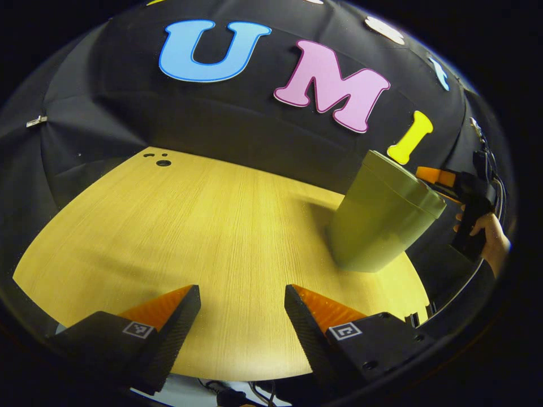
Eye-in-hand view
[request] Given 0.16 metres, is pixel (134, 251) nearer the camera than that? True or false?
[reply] False
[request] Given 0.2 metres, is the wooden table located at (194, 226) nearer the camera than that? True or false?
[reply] False
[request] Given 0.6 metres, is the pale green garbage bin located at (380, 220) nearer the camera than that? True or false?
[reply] True
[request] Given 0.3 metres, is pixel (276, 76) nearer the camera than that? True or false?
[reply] False
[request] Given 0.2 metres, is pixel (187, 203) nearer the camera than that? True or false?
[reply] False
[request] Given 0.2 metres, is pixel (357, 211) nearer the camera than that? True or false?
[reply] False
